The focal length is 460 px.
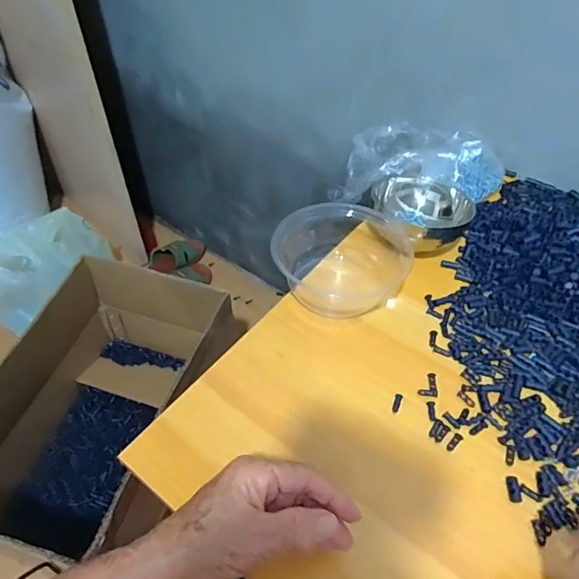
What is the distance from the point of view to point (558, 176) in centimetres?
66.1

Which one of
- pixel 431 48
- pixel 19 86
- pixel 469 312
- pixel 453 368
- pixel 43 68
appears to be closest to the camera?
pixel 453 368

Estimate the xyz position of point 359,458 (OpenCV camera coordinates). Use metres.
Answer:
(0.057, 0.141, 0.381)

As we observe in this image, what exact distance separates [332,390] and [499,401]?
14.6 cm

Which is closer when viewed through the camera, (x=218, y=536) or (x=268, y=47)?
(x=218, y=536)

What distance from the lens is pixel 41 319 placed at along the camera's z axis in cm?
72.3

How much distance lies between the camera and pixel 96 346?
0.933 metres

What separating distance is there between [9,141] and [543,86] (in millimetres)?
1122

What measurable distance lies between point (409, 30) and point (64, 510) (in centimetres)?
92.3

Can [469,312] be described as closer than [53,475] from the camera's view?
Yes

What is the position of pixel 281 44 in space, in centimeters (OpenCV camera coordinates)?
(-1.6, -38.9, 75.4)

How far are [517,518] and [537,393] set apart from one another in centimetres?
11.7

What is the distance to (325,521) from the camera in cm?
29.6

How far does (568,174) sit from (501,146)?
3.73 inches

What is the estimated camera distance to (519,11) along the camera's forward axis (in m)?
0.603

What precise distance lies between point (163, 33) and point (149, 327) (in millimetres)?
588

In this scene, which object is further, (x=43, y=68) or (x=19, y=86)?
(x=19, y=86)

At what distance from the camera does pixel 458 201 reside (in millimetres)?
519

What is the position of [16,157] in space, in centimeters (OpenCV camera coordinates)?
(-70.0, -33.3, 115.6)

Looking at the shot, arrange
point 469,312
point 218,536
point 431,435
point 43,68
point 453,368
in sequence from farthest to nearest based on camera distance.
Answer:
point 43,68 > point 469,312 > point 453,368 > point 431,435 > point 218,536

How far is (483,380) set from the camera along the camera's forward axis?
429mm

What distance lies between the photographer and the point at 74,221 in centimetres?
101.9

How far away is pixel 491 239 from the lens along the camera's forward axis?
21.33 inches
